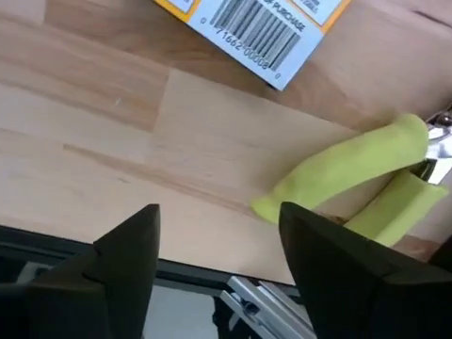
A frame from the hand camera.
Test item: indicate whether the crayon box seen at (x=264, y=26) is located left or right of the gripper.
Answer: right
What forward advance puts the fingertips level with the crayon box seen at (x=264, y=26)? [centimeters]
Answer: 1.6 centimeters
